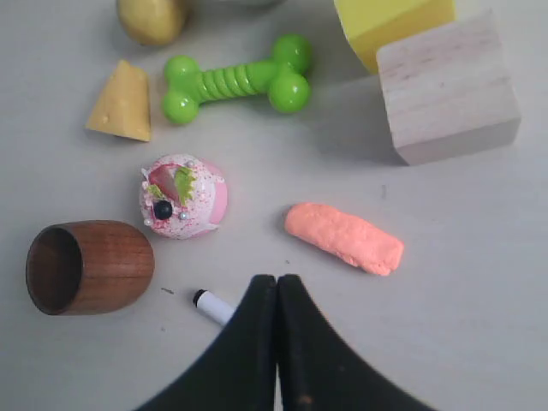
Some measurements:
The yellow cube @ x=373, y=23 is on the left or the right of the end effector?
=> The side of the gripper that the yellow cube @ x=373, y=23 is on is the right.
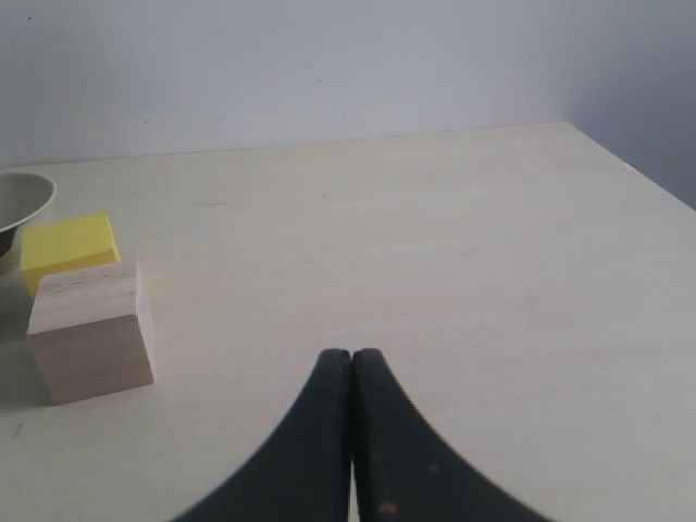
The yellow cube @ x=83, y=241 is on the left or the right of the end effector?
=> The side of the gripper that the yellow cube @ x=83, y=241 is on is the left.
